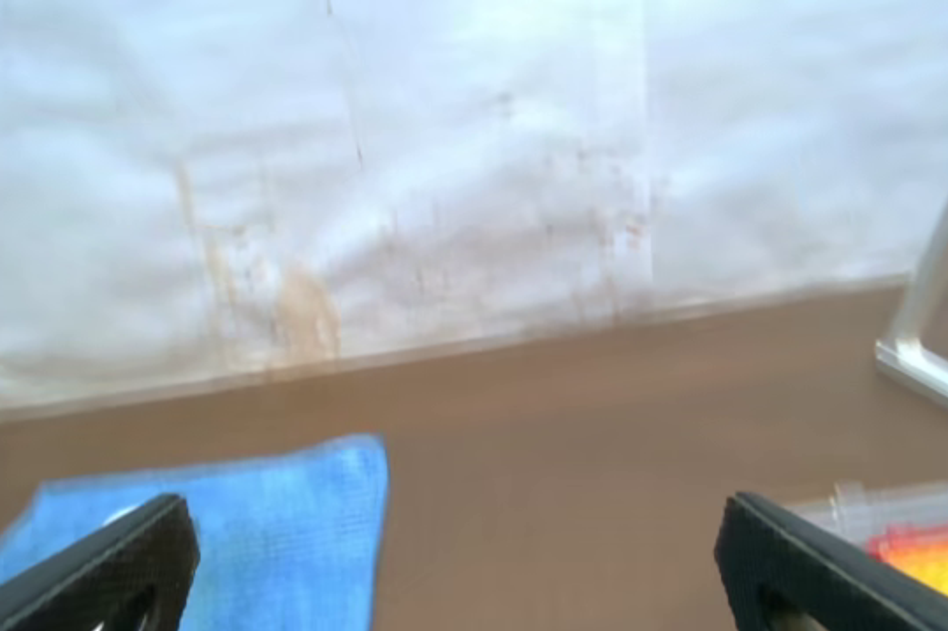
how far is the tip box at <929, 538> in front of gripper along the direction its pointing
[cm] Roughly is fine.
12 cm

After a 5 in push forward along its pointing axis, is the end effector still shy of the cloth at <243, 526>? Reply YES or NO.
YES

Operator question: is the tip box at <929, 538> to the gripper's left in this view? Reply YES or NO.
NO

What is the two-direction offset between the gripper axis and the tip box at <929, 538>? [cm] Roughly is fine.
21 cm to the right / 13 cm down

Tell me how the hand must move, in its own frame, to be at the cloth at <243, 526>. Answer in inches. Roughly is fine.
6 in to the left / 9 in down / 8 in forward

